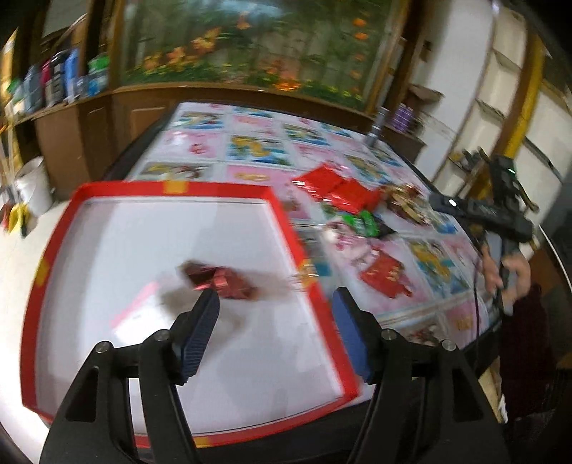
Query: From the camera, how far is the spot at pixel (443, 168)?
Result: 117.1 cm
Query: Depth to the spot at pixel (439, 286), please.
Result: 26.8 cm
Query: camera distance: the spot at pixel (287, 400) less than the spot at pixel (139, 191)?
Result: yep
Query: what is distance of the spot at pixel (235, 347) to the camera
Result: 15.7 cm
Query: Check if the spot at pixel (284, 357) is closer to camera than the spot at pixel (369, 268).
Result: yep
